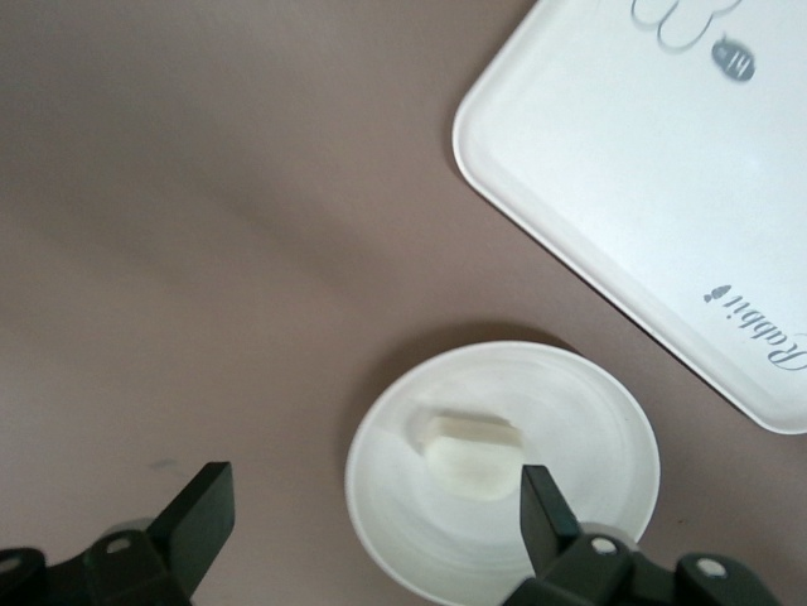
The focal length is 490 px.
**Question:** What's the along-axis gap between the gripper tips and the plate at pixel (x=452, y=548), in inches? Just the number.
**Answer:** 6

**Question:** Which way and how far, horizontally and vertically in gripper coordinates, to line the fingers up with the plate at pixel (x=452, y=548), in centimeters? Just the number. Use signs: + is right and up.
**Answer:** +4, -12

